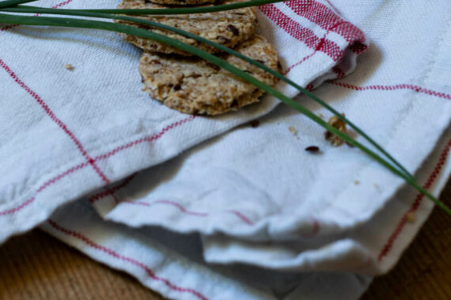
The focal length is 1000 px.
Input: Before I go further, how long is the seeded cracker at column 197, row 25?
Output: I'd say 5.3 cm.
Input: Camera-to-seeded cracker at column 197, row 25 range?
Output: Depth: 39.4 cm.
